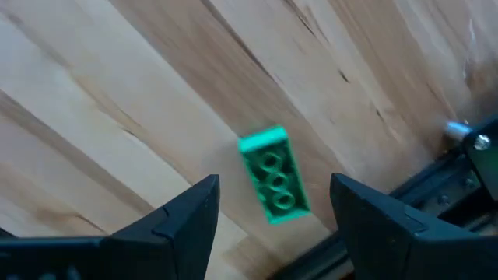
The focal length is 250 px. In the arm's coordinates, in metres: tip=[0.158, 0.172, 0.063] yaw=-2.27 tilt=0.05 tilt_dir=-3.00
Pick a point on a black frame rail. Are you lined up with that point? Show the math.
Black frame rail: at (459, 163)
Spot straight below the gripper: (265, 133)
Offset right in the picture: about 0.151 m
Offset up in the picture: about -0.031 m
Picture right, in the arm's axes = (cos(yaw), sin(yaw)) = (cos(-2.27), sin(-2.27)) = (-0.644, -0.765)
Picture up, in the arm's axes = (-sin(yaw), cos(yaw)) = (0.765, -0.644)
Move = offset right * picture right + offset up * picture up = 0.151 * (-0.644, -0.765) + (-0.031) * (0.765, -0.644) = (-0.121, -0.096) m
Target = tip + move = (0.158, 0.172) + (-0.121, -0.096) = (0.037, 0.076) m
Length of the move = sqrt((-0.121)^2 + (-0.096)^2) = 0.154 m
Lined up (within 0.02 m)? 0.154 >= 0.02, so no
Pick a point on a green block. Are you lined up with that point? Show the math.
Green block: at (274, 183)
Spot straight below the gripper: (265, 133)
Offset right in the picture: about 0.007 m
Offset up in the picture: about -0.036 m
Picture right, in the arm's axes = (cos(yaw), sin(yaw)) = (cos(-2.27), sin(-2.27)) = (-0.644, -0.765)
Picture up, in the arm's axes = (-sin(yaw), cos(yaw)) = (0.765, -0.644)
Move = offset right * picture right + offset up * picture up = 0.007 * (-0.644, -0.765) + (-0.036) * (0.765, -0.644) = (-0.032, 0.018) m
Target = tip + move = (0.158, 0.172) + (-0.032, 0.018) = (0.126, 0.190) m
Length of the move = sqrt((-0.032)^2 + 0.018^2) = 0.037 m
Lined up (within 0.02 m)? 0.037 >= 0.02, so no
